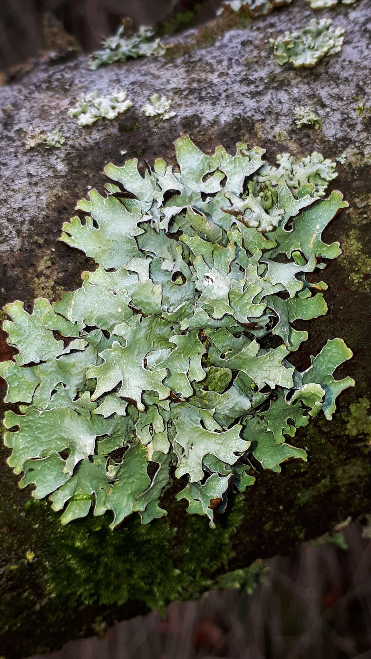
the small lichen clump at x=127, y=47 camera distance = 4 in
